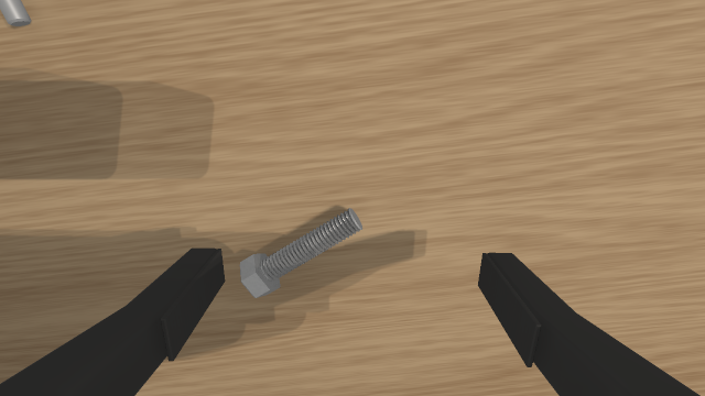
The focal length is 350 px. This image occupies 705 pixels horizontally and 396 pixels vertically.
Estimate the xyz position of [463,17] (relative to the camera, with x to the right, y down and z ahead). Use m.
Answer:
(0.030, -0.049, 0.095)

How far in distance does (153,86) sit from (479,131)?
0.10m

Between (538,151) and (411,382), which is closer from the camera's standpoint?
(538,151)

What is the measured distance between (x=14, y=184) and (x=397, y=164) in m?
0.12

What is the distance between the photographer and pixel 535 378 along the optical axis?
0.444 ft

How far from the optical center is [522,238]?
116 mm

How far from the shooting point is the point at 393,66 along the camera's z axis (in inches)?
3.89

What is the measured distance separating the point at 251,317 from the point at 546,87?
0.12 metres

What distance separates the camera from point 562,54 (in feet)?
0.32

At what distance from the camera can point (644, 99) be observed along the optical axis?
0.10 meters

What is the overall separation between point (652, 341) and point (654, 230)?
4.7 cm

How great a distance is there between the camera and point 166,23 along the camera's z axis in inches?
3.73

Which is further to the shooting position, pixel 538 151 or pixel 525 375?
pixel 525 375

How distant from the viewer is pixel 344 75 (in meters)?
0.10

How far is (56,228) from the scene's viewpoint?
0.372 ft

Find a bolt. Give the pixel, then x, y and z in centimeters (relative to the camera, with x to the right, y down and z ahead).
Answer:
[299, 252], at (-1.6, 1.7, 10.7)

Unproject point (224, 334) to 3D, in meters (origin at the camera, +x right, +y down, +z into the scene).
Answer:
(-0.047, 0.050, 0.127)

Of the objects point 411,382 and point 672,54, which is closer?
point 672,54
